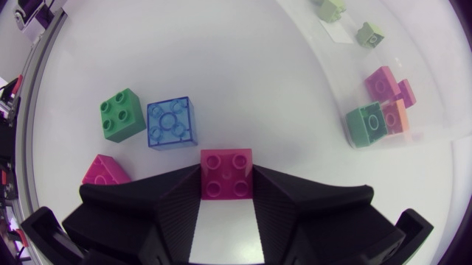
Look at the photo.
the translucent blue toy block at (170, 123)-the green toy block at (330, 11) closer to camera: the translucent blue toy block
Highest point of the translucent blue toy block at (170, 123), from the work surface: 0.019 metres
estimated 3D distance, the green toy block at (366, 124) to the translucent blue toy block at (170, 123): 0.148 metres
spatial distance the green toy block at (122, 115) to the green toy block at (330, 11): 0.250 metres
